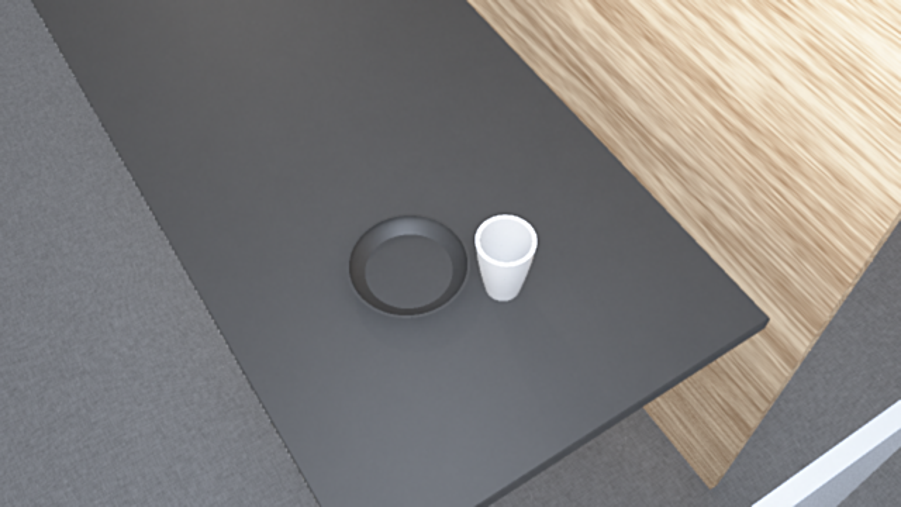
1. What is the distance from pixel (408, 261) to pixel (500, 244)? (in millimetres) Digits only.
133
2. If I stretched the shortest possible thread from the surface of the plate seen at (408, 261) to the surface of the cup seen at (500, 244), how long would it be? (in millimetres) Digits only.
18
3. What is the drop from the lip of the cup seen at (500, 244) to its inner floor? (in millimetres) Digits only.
104
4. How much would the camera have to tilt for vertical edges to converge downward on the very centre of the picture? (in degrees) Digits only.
33
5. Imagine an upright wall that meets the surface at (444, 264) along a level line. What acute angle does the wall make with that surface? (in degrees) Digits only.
89
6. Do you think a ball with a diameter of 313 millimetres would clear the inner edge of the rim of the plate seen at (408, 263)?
Nope.
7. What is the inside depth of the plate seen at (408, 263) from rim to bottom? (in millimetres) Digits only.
17
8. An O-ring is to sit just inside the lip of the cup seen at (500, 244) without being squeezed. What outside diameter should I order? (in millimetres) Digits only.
67
